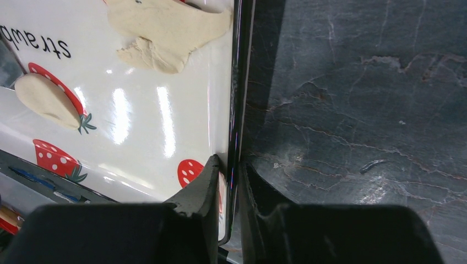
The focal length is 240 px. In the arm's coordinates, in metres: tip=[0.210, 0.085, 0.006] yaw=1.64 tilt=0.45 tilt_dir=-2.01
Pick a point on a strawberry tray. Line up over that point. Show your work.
Strawberry tray: at (162, 119)
Going straight down, the gripper lands at: (232, 156)
Offset right in the picture ~ -0.049 m
Offset up in the picture ~ 0.017 m
Picture right, in the arm's axes = (cos(yaw), sin(yaw)) = (cos(1.64), sin(1.64)) = (-0.069, 0.998)
Picture up, in the arm's axes = (-sin(yaw), cos(yaw)) = (-0.998, -0.069)
Move = offset right * picture right + offset up * picture up = -0.049 * (-0.069, 0.998) + 0.017 * (-0.998, -0.069) = (-0.014, -0.050) m
New position = tip + move = (0.210, 0.085) + (-0.014, -0.050) = (0.196, 0.035) m
Length of the move = sqrt((-0.014)**2 + (-0.050)**2) = 0.052 m
Lined up already (within 0.02 m)? 0.052 >= 0.02, so no
